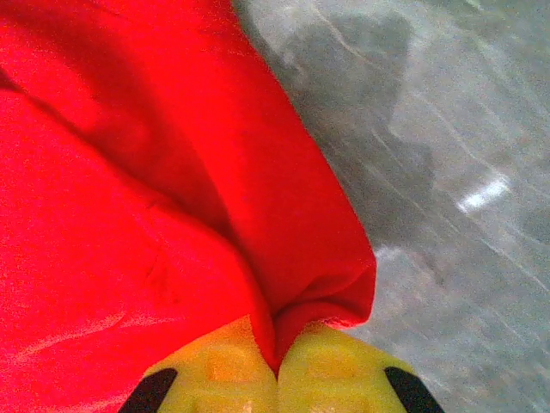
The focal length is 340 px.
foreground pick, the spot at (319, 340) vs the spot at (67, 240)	the spot at (319, 340)
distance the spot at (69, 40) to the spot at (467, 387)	6.4 inches
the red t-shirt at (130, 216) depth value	3.9 inches
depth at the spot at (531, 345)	4.1 inches
